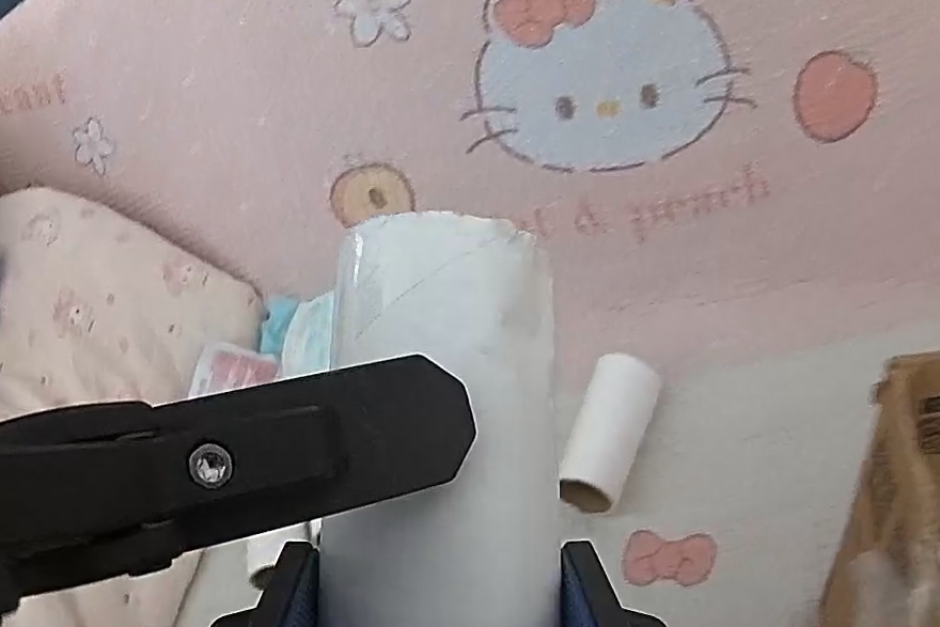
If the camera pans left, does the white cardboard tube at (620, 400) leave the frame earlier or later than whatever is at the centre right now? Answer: Earlier.
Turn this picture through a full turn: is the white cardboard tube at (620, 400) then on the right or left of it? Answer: Right.
